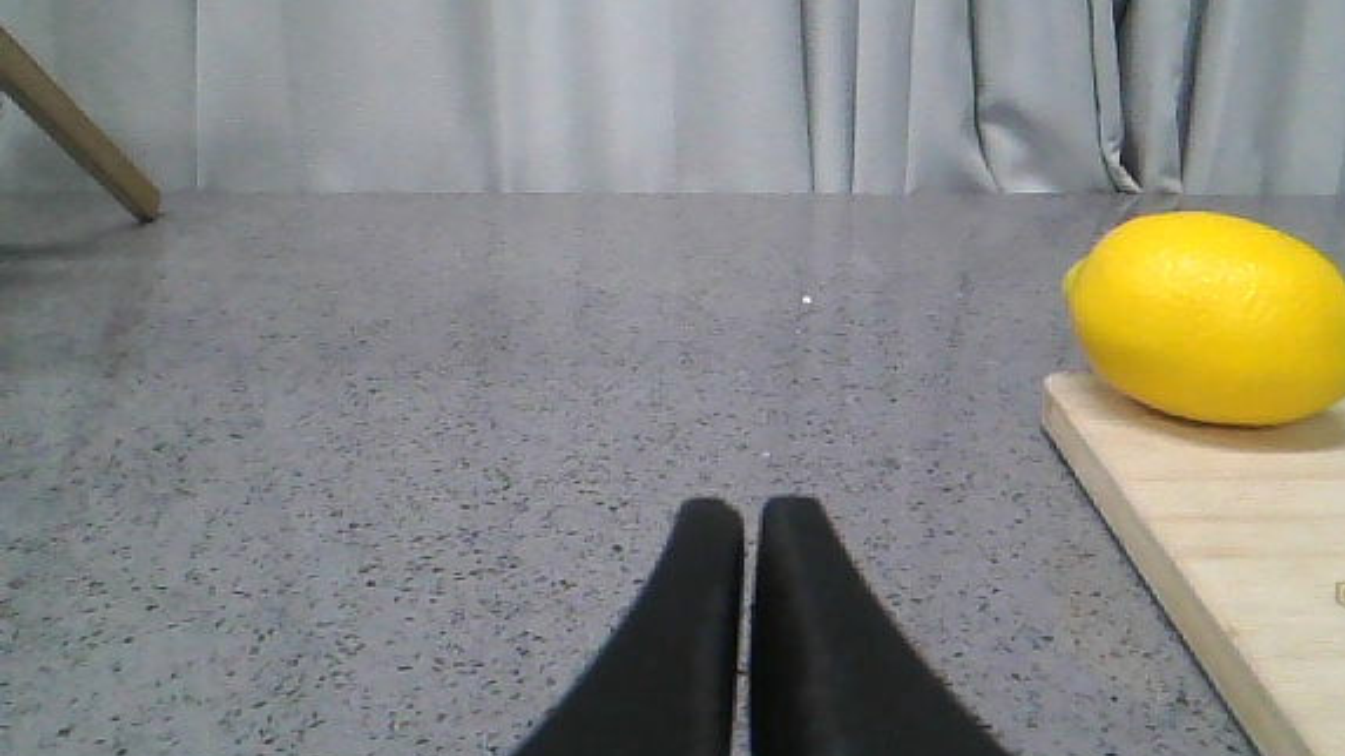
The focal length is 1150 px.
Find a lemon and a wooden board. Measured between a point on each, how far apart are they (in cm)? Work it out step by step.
Lemon: at (1212, 315), depth ≈ 33.6 cm
Wooden board: at (1322, 555), depth ≈ 29.3 cm
Gap across the image ≈ 5.8 cm
Depth gap = 33.6 - 29.3 = 4.3 cm
Straight-line distance = sqrt(gap across the image^2 + depth gap^2) = sqrt(5.8^2 + 4.3^2) = 7.2 cm
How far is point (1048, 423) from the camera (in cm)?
38.9
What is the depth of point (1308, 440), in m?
0.35
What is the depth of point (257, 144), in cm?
70.0
